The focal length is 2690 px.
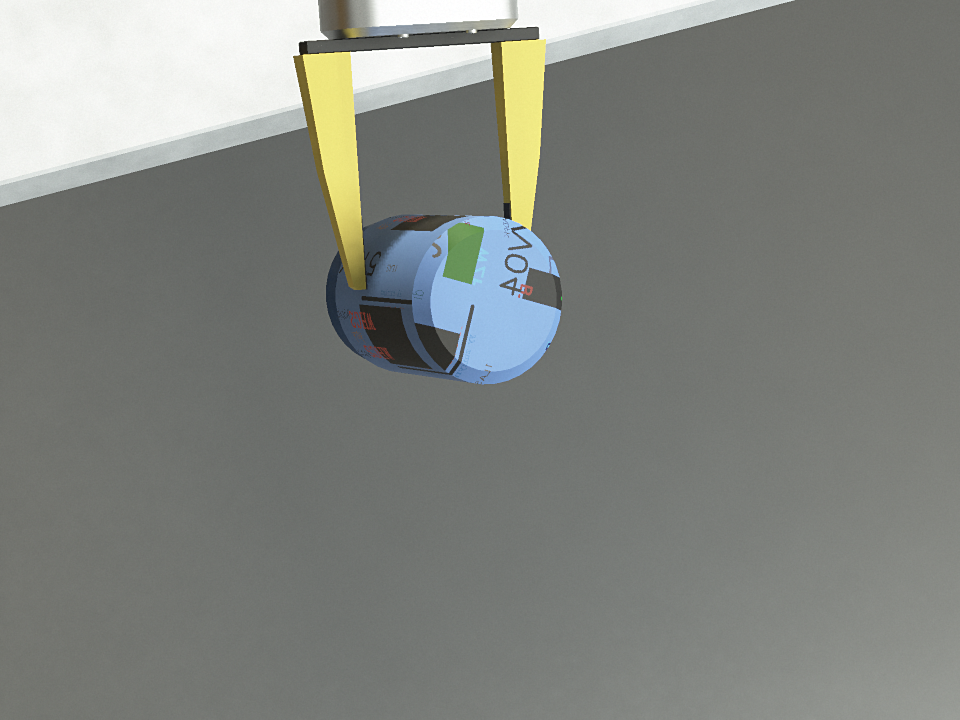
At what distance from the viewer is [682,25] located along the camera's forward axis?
1.72 m

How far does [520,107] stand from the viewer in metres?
1.24

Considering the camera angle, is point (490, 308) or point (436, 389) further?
point (436, 389)

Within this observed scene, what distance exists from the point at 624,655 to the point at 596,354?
301mm

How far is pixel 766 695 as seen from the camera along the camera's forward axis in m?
2.44

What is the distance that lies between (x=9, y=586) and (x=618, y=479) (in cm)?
57.3

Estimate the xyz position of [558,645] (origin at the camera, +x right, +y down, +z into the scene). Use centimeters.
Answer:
(7.2, 26.1, 245.9)

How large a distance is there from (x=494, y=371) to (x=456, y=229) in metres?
0.07

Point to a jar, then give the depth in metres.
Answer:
(449, 298), 1.169 metres

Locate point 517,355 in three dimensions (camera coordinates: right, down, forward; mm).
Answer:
(17, -2, 1186)

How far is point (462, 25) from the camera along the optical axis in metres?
1.20

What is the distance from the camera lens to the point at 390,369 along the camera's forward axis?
1246 mm

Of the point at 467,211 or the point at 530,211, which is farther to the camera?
the point at 467,211

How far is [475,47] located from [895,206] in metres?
1.05

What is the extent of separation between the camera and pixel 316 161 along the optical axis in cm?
119.8

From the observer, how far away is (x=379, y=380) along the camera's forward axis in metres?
2.56

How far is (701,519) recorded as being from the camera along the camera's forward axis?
8.239 ft
